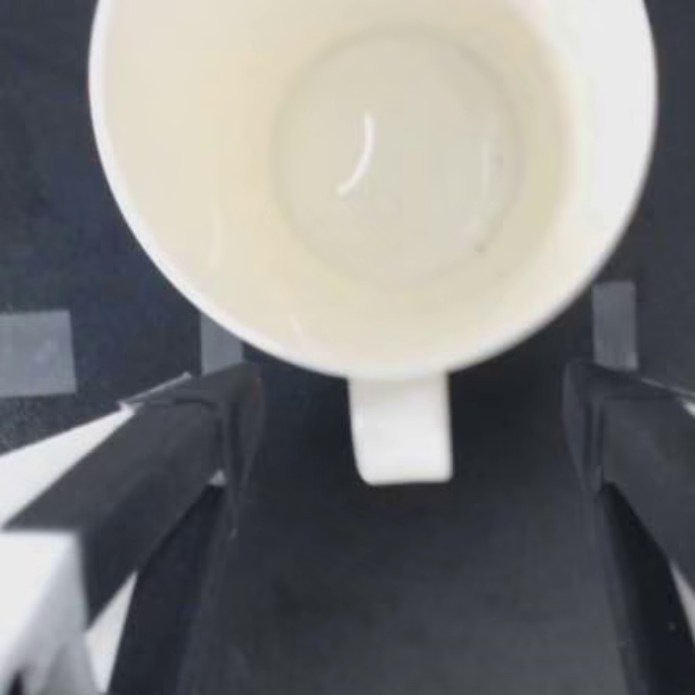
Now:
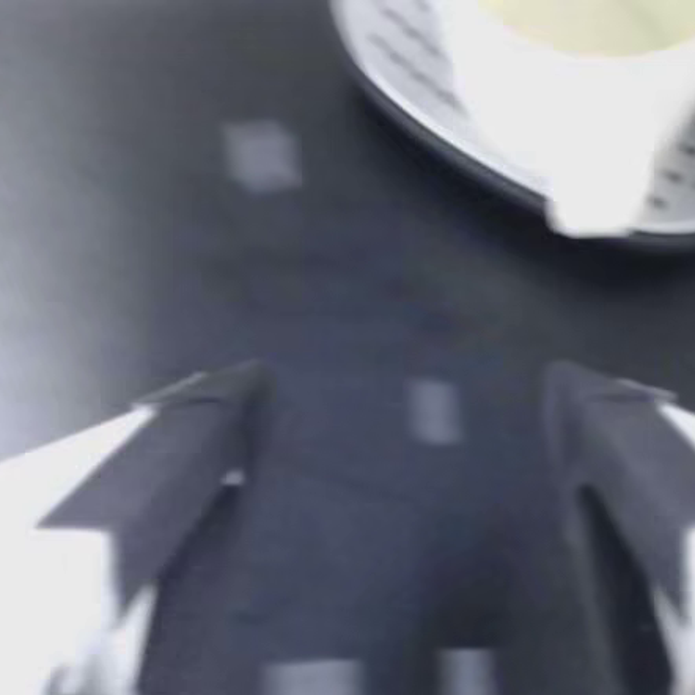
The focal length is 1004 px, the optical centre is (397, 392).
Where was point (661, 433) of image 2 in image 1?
on the gripper
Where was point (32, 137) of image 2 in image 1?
out of view
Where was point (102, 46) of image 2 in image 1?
out of view
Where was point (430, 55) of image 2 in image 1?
out of view
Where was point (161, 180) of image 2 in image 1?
out of view
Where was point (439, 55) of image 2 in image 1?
out of view
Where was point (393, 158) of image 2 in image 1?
out of view
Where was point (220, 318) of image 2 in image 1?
out of view
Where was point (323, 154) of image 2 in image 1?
out of view
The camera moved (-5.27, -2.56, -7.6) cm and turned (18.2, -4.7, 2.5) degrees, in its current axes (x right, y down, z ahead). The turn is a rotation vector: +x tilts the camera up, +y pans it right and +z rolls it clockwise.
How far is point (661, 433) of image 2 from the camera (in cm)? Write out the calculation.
In image 1: it moves with the camera, so can't triangulate
Depth ≈ 9.2 cm
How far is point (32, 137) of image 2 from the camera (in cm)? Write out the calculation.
In image 1: out of view, so can't triangulate
Depth ≈ 34.9 cm
